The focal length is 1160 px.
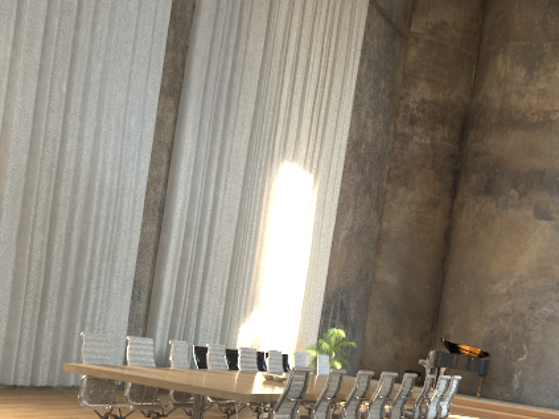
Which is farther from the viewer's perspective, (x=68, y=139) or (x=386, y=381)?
(x=68, y=139)

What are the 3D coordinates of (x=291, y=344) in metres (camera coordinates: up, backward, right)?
(-2.77, -24.07, 0.23)

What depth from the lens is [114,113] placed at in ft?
54.9

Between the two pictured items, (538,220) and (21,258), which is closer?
(21,258)

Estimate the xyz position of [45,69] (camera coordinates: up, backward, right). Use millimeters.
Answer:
(1640, -15089, -2820)

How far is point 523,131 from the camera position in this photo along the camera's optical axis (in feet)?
93.5

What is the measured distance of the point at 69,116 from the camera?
617 inches

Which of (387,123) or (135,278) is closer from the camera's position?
(135,278)

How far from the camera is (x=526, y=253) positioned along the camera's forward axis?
27.9 meters

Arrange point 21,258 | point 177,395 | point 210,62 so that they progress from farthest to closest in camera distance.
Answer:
1. point 210,62
2. point 21,258
3. point 177,395

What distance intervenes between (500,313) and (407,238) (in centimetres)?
324

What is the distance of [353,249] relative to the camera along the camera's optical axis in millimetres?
27742

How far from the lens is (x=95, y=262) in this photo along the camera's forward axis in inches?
650

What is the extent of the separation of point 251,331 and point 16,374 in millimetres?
7551

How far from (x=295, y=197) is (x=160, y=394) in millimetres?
6628

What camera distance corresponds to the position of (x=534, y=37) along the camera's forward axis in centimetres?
2880

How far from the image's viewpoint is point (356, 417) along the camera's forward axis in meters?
11.5

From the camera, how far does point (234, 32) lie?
20.0 metres

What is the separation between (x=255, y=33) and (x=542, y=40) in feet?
33.9

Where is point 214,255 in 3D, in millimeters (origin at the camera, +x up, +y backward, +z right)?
(-803, -20188, -1096)

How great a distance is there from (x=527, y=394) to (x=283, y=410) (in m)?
19.0

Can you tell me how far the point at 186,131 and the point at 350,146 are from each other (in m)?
8.53

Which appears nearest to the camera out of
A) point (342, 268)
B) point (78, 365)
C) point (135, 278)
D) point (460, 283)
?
point (78, 365)
